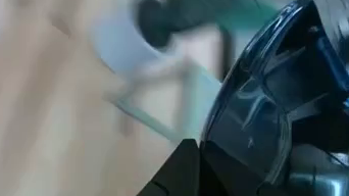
In camera coordinates, the point at 336,153 has a depth of 6.1 inches.
Of the point at 72,110 and the glossy plate seen at 288,105, the more distant from the viewpoint is the point at 72,110.
From the viewpoint of this photo, the point at 99,80 is 16.7 inches away.
The picture puts the point at 316,145 at a depth of 6.0 inches.
The range from the camera to the point at 253,180 is 3.0 inches.
The distance from the camera to the point at 26,126 is 13.1 inches.
